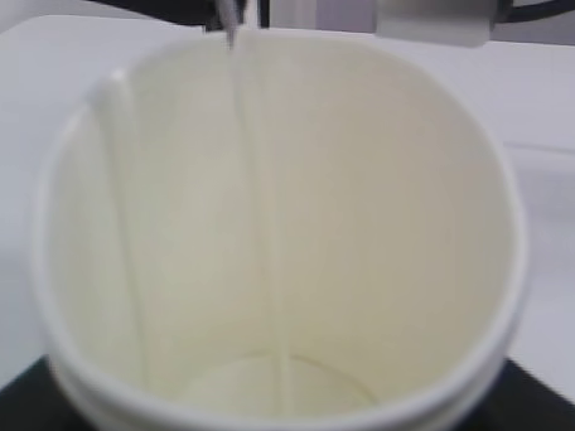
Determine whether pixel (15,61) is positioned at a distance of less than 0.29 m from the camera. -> no
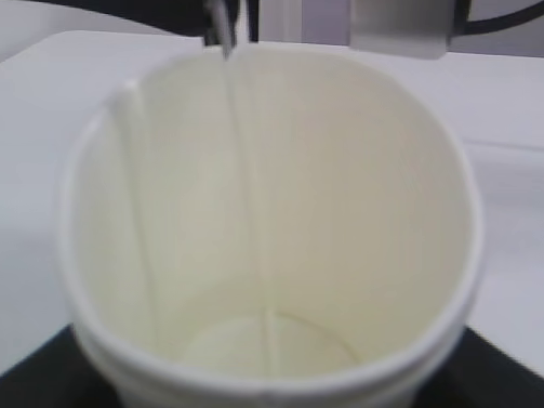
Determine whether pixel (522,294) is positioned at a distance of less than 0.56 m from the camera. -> yes
